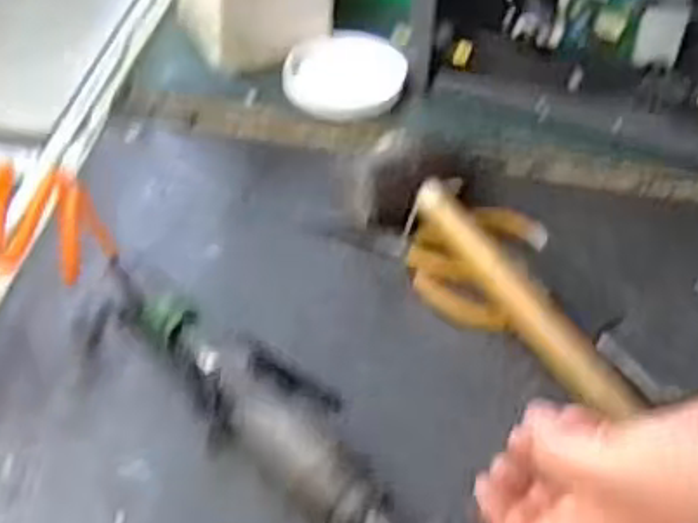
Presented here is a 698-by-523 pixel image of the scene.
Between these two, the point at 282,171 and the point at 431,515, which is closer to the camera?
the point at 431,515

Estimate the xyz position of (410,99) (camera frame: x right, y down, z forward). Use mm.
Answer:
(51, -134, 832)

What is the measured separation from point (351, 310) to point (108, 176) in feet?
0.722

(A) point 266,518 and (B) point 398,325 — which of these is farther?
(B) point 398,325

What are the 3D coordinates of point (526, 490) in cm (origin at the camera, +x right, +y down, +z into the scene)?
(8.7, 11.2, 50.2)

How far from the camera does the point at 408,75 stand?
2.758ft

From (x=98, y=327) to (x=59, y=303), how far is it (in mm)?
31

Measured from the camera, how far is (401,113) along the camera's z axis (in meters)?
0.826

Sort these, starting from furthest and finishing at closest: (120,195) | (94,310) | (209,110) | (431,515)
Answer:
(209,110)
(120,195)
(94,310)
(431,515)

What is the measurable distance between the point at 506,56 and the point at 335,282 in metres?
0.267

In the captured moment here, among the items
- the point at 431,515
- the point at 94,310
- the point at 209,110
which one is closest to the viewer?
the point at 431,515

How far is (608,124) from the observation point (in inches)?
31.70

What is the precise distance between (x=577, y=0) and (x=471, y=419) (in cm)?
37.7

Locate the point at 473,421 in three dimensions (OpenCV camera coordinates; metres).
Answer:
(0.075, 0.096, 0.618)

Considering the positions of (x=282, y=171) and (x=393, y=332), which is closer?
(x=393, y=332)

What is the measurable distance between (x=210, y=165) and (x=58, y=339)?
0.200 m

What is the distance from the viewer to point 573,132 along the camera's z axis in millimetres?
805

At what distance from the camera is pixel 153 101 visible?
83.0 centimetres

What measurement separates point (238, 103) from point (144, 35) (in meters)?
0.141

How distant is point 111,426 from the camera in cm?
61.5

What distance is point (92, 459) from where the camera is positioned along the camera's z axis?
59.8cm

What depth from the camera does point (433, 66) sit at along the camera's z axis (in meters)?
0.827

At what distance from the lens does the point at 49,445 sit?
1.986 ft
